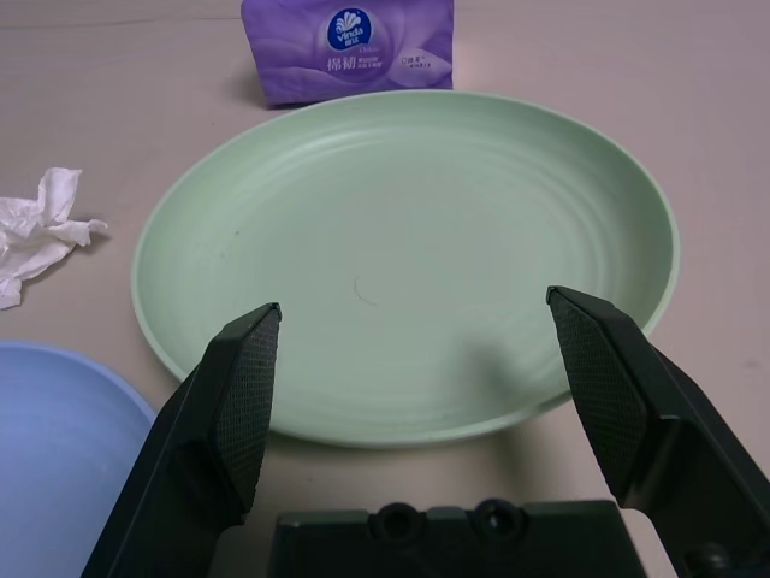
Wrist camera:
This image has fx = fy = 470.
Give your best guess for how wide the green plate at (409, 258) is. In cm, please. Leave out the unit. Answer: 19.0
Who is nearer to the camera, the green plate at (409, 258) or the light-blue plate at (54, 447)? Answer: light-blue plate
